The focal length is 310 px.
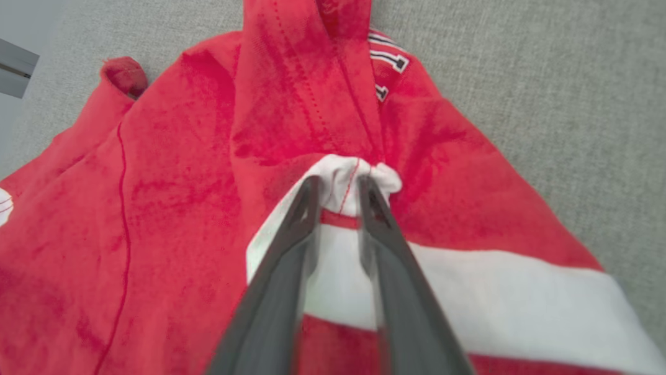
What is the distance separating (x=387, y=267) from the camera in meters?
0.07

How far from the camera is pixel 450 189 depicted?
4.14 inches

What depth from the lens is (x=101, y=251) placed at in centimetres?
12.2

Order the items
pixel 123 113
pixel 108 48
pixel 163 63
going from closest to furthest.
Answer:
pixel 123 113 → pixel 163 63 → pixel 108 48

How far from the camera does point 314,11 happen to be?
9.8 cm

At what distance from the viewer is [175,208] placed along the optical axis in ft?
0.41

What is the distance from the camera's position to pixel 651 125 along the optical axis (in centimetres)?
10.0

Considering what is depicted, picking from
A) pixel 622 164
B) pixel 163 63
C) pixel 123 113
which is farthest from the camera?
pixel 163 63

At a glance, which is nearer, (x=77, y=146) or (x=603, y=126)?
(x=603, y=126)

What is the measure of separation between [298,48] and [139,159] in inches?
3.11

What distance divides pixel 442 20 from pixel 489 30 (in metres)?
0.02

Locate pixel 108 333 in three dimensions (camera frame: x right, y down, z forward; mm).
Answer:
(-88, 57, 117)

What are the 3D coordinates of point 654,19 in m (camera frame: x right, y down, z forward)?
(0.118, -0.061, 0.102)

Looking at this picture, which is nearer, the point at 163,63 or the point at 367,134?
the point at 367,134

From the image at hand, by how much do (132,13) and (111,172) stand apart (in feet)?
0.42

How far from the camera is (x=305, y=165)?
10.9 cm

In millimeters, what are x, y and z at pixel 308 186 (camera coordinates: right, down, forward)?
(-8, 0, 97)

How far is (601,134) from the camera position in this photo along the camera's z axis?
102mm

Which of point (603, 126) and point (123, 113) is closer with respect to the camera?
point (603, 126)

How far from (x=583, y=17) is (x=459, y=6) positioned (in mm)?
45

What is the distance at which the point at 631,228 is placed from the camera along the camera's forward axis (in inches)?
3.87

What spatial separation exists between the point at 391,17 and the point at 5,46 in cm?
62.4
